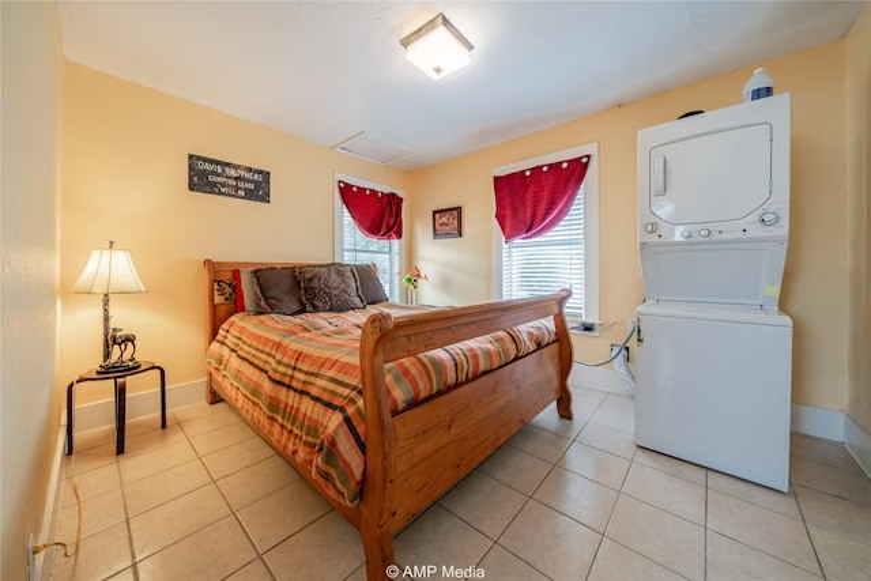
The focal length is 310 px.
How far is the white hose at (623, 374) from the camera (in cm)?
250.0
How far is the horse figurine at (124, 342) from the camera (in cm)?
189.7
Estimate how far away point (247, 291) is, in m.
2.439
